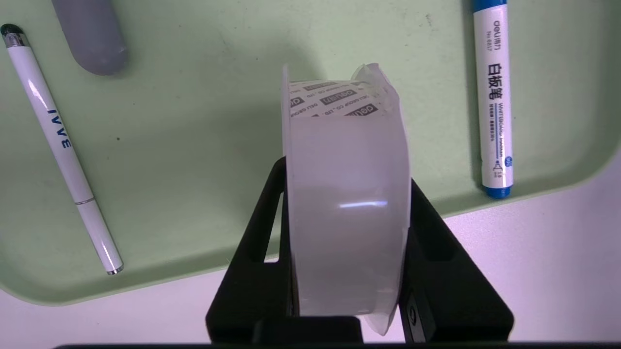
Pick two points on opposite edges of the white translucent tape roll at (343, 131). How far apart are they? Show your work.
Actual span: about 3.3 cm
Edges: (289, 202), (409, 197)
Span in the image = sqrt((409 - 289)^2 + (202 - 197)^2) = 120 px
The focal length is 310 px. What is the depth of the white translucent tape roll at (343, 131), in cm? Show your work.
Depth = focal length * actual span / span in the image = 310 * 3.3 / 120 = 8.5 cm
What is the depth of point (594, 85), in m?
0.192
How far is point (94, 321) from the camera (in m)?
0.205
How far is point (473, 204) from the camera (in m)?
0.201
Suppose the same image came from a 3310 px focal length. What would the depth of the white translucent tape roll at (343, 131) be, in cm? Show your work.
Depth = focal length * actual span / span in the image = 3310 * 3.3 / 120 = 91.0 cm
